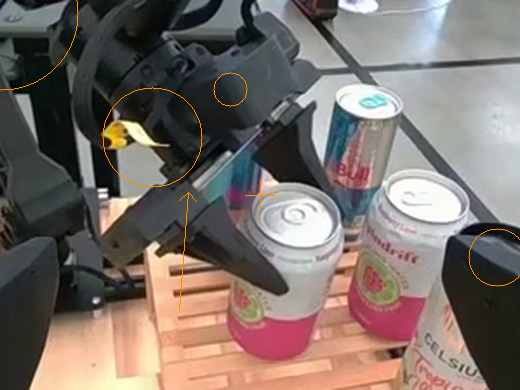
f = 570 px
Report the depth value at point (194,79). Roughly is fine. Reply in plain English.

Point (194,79) is at a depth of 31 centimeters.

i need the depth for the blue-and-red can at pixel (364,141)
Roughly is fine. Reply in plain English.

The image puts the blue-and-red can at pixel (364,141) at a depth of 45 centimeters.

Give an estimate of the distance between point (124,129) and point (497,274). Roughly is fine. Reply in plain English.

Measured point to point, point (124,129) and point (497,274) are 28 centimeters apart.

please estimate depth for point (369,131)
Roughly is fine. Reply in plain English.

The camera sees point (369,131) at a depth of 44 centimeters.

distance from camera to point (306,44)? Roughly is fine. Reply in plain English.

From where the picture was taken, point (306,44) is about 322 centimeters away.

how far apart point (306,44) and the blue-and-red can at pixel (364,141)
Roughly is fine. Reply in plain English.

The distance separating point (306,44) and the blue-and-red can at pixel (364,141) is roughly 290 centimeters.

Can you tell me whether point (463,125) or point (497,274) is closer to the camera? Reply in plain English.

Measured from the camera, the closer of point (463,125) and point (497,274) is point (497,274).

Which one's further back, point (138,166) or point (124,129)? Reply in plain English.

In this photo, of point (138,166) and point (124,129), the more distant one is point (138,166).

